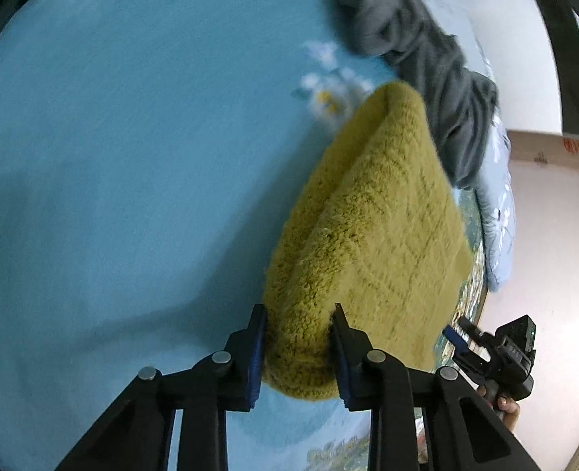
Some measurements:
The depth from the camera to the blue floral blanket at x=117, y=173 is 9.4 cm.
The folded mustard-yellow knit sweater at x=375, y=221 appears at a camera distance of 13.2 cm.
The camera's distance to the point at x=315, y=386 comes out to 9.9 cm.
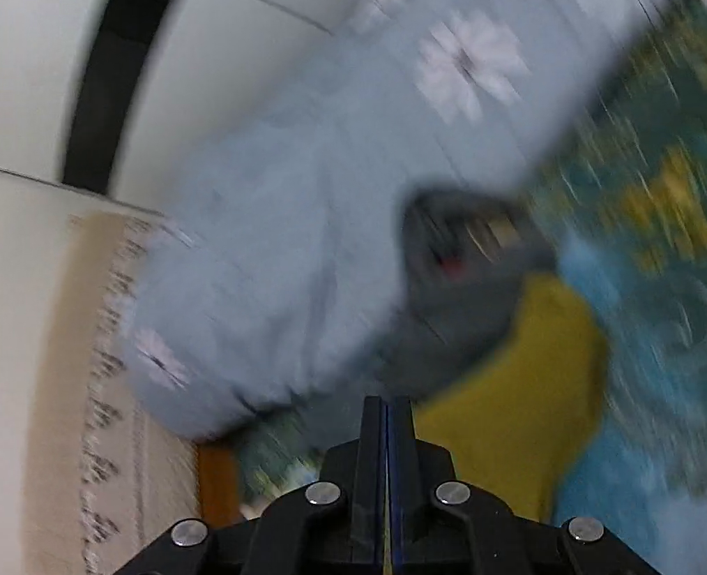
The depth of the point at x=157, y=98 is 128.6 cm.
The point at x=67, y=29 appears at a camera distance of 98.3 cm.
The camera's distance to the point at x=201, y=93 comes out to 130.5 cm.
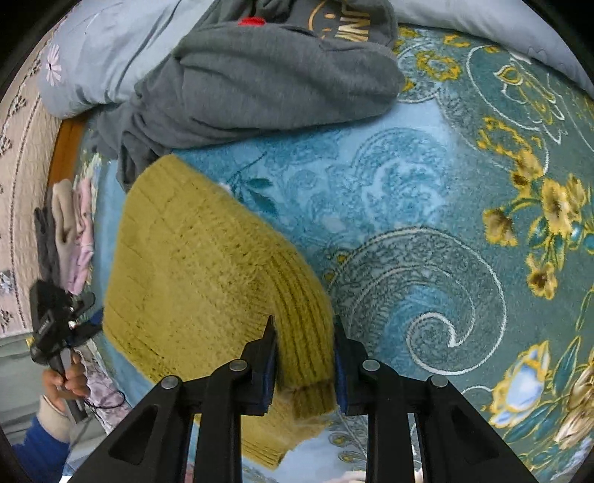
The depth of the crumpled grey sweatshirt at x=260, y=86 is 11.8 cm.
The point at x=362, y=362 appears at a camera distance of 7.4 cm.
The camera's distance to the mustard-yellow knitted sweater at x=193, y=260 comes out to 13.2 cm.
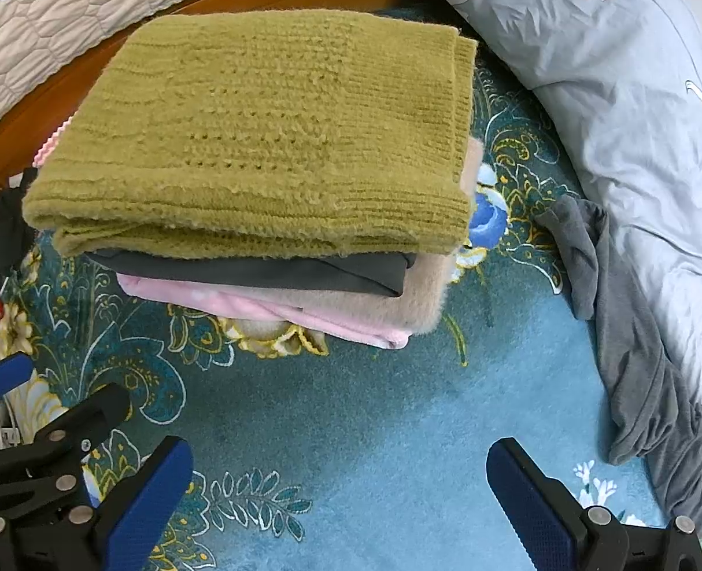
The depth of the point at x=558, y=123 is 39.7 cm.
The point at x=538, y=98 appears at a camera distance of 41.8 cm.
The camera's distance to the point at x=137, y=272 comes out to 20.8 cm.
